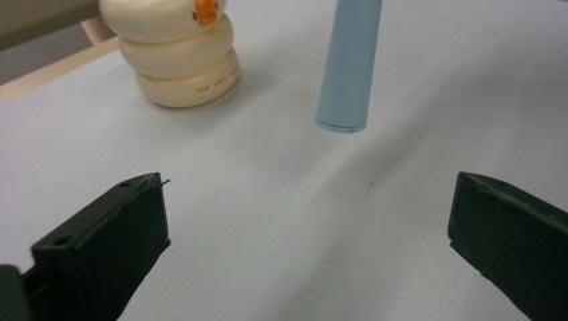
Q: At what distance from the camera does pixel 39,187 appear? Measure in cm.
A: approx. 23.1 cm
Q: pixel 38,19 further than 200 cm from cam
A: no
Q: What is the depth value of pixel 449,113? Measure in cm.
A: approx. 25.4 cm
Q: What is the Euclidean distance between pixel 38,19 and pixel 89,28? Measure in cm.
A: approx. 19.5 cm
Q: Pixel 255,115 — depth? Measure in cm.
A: approx. 27.1 cm
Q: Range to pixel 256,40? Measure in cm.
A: approx. 36.7 cm
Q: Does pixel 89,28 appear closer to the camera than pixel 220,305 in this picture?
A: no
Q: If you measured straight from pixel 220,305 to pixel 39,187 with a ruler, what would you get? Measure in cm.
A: approx. 18.3 cm
